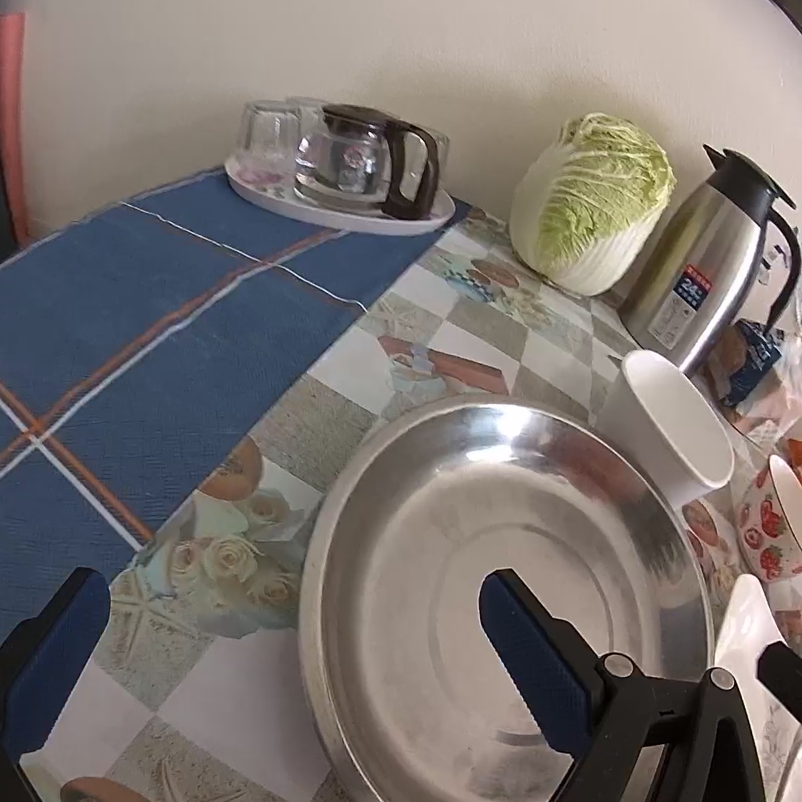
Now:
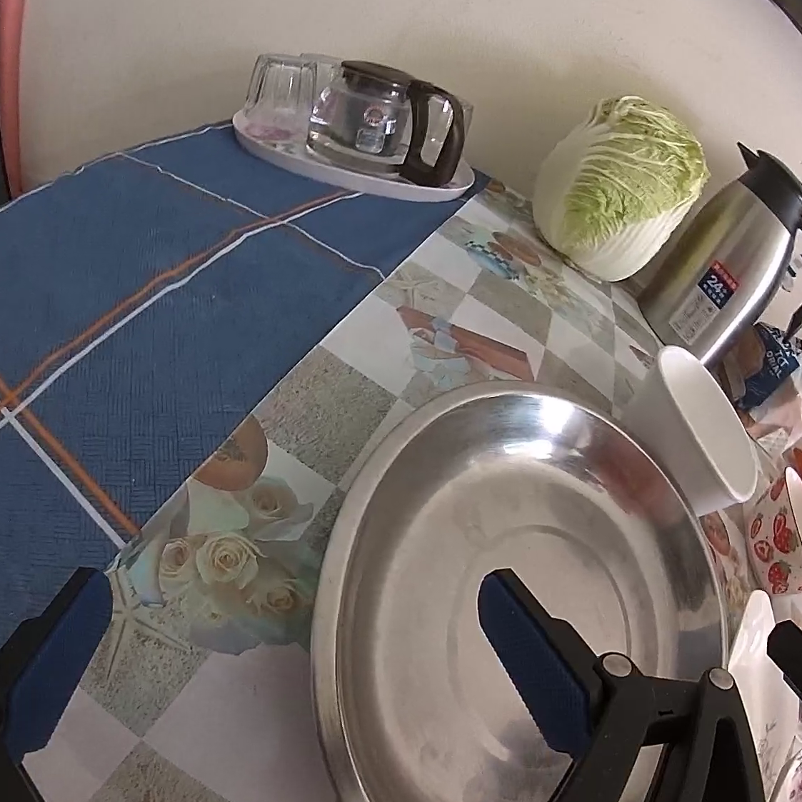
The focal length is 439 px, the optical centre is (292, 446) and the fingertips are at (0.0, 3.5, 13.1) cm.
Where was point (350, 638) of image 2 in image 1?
[335, 624]
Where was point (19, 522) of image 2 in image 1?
[49, 531]
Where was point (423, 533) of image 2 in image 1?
[401, 532]
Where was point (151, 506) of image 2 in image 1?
[162, 515]
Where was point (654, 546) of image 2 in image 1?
[631, 539]
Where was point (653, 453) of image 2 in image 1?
[626, 453]
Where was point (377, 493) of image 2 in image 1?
[352, 497]
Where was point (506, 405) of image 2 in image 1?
[473, 416]
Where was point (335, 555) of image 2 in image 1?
[316, 553]
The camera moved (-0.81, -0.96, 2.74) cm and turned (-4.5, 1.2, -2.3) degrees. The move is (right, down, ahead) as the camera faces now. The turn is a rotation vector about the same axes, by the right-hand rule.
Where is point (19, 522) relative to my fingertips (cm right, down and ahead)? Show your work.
Match in image 1: (49, 531)
Lens distortion: significant, but it mostly cancels in the depth
With the camera's turn undone = (49, 531) rotated by (4.5, -1.2, 2.3) degrees = (37, 487)
Shift in y = 487 - 522 = -35 px
Pixels from centre = 487 - 446 = 41 px
Depth = (focal length * move down - pixels from centre * move ahead) / shift = (439 * (-0.96) - 41 * 2.74) / (-35) = (-421.44 - 112.34) / (-35) = -533.78 / (-35) = 15.3 cm
Right of the camera: about -11.2 cm
Down from the camera: about 3.1 cm
Offset = (right, down, depth) - fingertips = (-11.2, 3.1, 15.3) - (0.0, 3.5, 13.1) = (-11.2, -0.4, 2.2) cm
Between the fingers? no
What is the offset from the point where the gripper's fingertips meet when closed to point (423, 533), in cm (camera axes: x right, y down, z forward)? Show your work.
Match in image 1: (401, 532)
Lens distortion: small
With the camera's turn undone = (401, 532) rotated by (4.5, -1.2, 2.3) degrees = (387, 500)
Shift in x = 387 - 423 = -36 px
Pixels from centre = 387 - 292 = 95 px
Depth = (focal length * move right - pixels from centre * move ahead) / shift = (439 * (-0.81) - 95 * 2.74) / (-36) = (-355.59 - 260.3) / (-36) = -615.89 / (-36) = 17.1 cm
Right of the camera: about 5.3 cm
Down from the camera: about 3.6 cm
Offset = (right, down, depth) - fingertips = (5.3, 3.6, 17.1) - (0.0, 3.5, 13.1) = (5.3, 0.1, 4.0) cm
Between the fingers? no
